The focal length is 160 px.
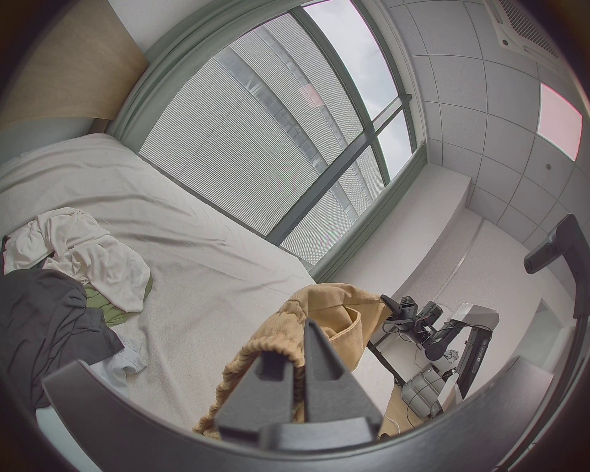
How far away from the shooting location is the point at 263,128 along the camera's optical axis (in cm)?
106.8

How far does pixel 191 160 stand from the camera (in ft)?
3.076

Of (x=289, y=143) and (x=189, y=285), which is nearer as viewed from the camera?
(x=189, y=285)

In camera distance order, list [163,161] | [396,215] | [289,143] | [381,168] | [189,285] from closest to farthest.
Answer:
[189,285], [163,161], [289,143], [381,168], [396,215]

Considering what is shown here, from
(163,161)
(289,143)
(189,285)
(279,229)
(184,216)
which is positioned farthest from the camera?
(279,229)

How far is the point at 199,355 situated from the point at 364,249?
2208 mm

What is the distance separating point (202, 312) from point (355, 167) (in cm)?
181.2

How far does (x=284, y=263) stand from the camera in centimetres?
126.8

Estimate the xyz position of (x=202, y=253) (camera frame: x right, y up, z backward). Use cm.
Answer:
(-35.3, -6.6, -56.4)

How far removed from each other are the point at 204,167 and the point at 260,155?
0.442 meters

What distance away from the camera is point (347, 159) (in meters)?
1.467

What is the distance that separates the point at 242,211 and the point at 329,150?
1.023 meters

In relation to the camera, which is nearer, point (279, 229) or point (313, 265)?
point (279, 229)

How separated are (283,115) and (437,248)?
2.782 meters

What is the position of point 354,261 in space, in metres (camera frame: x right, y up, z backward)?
(0.842, -0.361, -2.120)

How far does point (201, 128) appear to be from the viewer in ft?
2.828

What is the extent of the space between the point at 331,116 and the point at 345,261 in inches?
68.36

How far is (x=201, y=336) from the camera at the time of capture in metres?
0.303

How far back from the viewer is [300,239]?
1719mm

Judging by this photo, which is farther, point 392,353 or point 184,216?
point 392,353

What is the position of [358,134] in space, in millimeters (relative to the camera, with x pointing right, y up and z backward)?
(713, 1112, -1496)

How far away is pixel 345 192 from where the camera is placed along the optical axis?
5.579 feet

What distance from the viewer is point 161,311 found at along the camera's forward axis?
0.891 ft
